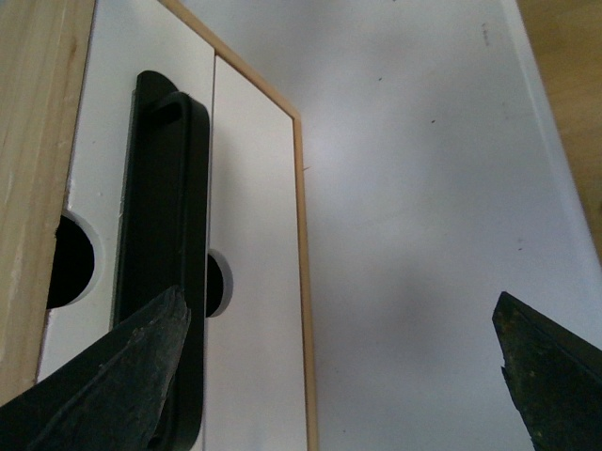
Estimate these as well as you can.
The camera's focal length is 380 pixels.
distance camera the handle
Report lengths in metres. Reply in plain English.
Maybe 0.178 meters.
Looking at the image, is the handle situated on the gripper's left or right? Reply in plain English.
It's left for the handle.
